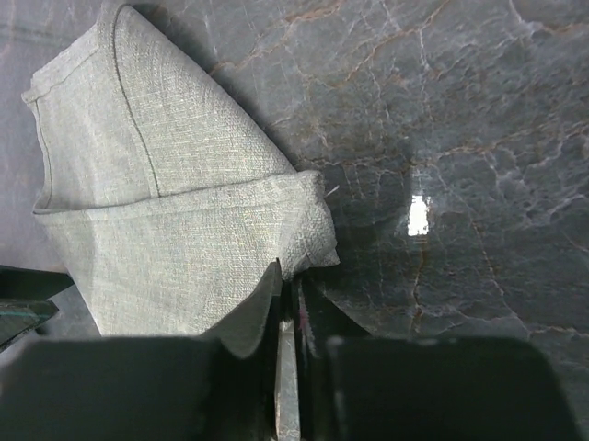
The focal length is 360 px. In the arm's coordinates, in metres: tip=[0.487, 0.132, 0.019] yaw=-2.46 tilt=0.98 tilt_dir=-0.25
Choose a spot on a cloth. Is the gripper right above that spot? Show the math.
Cloth: pixel (168, 206)
Going straight down, the gripper lands at: (294, 269)
Gap right in the picture ≈ -0.086 m
Gap up in the picture ≈ 0.022 m
Picture right, in the arm's axes = (cos(yaw), sin(yaw)) = (cos(-2.46), sin(-2.46)) = (-0.777, -0.630)
Picture up, in the arm's axes = (-sin(yaw), cos(yaw)) = (0.630, -0.777)
Move = gap right × picture right + gap up × picture up = -0.086 × (-0.777, -0.630) + 0.022 × (0.630, -0.777) = (0.081, 0.037) m
Goal = tip + move = (0.487, 0.132) + (0.081, 0.037) = (0.568, 0.169) m
Distance to move = √(0.081² + 0.037²) = 0.089 m
Lined up (within 0.02 m)? 0.089 ≥ 0.02, so no
